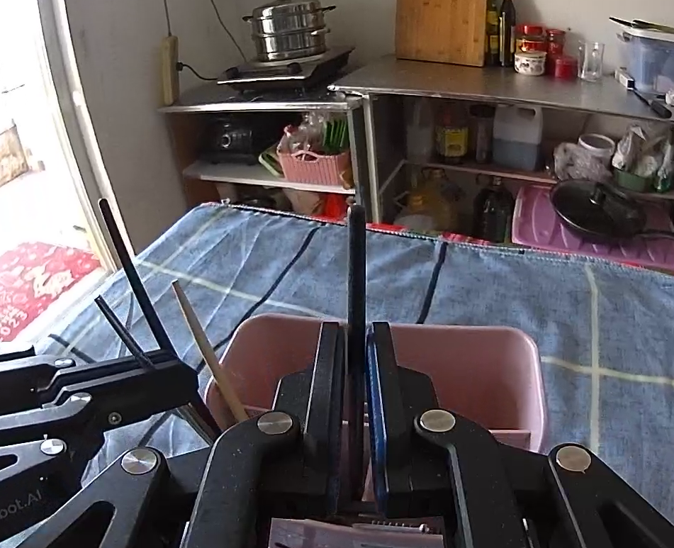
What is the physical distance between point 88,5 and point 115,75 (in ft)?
0.823

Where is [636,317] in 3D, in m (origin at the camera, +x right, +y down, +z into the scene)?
(0.292, 0.050, 0.354)

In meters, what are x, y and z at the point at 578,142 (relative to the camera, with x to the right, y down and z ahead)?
(0.783, -0.408, 1.209)

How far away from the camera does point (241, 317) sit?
1.411ft

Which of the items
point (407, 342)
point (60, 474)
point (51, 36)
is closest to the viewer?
point (60, 474)

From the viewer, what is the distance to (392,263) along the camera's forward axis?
1.552 feet

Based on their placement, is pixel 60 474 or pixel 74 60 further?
pixel 74 60

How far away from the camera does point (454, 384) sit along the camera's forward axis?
21.6cm

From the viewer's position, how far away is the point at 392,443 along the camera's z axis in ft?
0.257

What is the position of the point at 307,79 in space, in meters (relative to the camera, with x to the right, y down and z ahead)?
(-0.087, -0.558, 1.166)

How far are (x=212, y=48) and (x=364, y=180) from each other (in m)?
0.825

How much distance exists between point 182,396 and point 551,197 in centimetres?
122.1

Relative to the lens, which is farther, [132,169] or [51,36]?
[132,169]

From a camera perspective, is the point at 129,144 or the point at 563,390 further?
the point at 129,144

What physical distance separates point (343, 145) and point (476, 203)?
580mm

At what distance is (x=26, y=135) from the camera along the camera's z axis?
2936mm

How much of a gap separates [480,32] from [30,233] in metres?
2.549

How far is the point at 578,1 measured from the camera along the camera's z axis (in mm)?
1016

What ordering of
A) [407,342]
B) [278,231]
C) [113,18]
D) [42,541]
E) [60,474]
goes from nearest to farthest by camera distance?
[42,541], [60,474], [407,342], [278,231], [113,18]

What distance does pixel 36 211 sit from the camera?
7.863 ft

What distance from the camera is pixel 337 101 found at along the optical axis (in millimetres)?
1082

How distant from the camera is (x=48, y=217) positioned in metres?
2.280

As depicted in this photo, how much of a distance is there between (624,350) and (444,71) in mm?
1069
